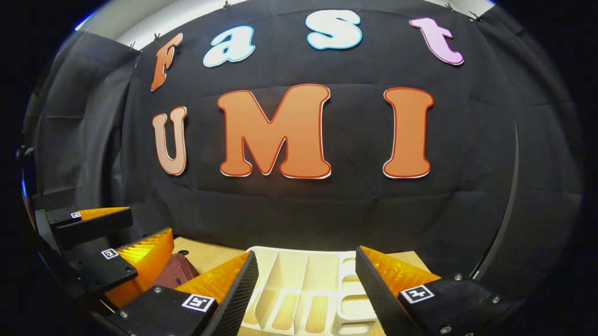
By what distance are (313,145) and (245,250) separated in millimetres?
561

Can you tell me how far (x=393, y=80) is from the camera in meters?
0.460

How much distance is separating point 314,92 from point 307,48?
17.9cm

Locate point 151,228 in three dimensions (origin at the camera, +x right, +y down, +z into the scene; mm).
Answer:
(-756, 348, 730)

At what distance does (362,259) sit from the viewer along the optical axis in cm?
12.4

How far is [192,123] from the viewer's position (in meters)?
0.591

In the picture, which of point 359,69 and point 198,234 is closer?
point 359,69

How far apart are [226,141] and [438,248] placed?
89.0cm

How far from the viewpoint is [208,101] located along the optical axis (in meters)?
0.567

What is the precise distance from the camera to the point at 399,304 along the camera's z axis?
0.062 meters

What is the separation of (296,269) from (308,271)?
3.3cm

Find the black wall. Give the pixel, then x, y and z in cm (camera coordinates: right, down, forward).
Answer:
(332, 208), at (10.2, 13.9, 57.5)

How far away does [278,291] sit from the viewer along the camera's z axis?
0.454 m

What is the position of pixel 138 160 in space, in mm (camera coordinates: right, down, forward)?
(-831, -51, 749)

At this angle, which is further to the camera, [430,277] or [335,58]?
[335,58]

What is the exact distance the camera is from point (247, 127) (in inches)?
21.68

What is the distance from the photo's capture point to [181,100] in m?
0.590

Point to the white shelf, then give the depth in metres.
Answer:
(311,294), 0.443 metres

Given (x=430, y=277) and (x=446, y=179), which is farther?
(x=446, y=179)
